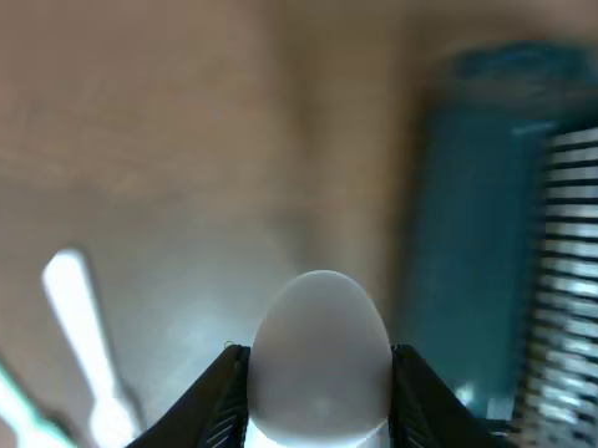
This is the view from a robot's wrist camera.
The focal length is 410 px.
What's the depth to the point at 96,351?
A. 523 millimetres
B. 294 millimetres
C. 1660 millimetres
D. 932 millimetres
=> B.
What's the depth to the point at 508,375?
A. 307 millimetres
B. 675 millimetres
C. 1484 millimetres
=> A.
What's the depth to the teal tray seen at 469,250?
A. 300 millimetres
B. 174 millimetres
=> A.
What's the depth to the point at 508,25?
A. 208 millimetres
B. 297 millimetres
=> B.
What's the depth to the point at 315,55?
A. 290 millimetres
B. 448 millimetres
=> A.
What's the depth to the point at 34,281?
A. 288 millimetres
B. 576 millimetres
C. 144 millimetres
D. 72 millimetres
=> A.
